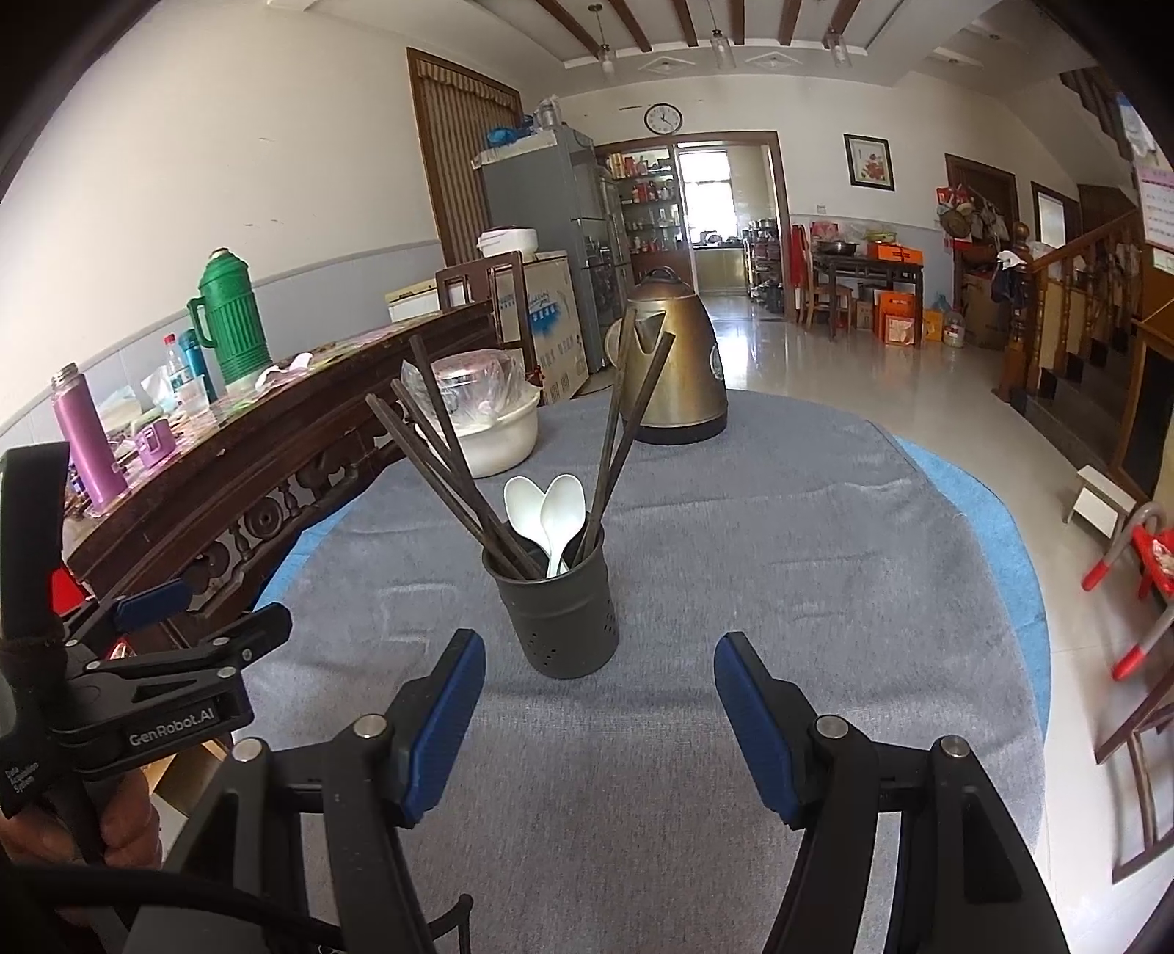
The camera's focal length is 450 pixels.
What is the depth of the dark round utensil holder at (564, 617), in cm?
29.6
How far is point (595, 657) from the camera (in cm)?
30.8
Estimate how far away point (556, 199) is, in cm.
236.7
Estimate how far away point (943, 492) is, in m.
0.393
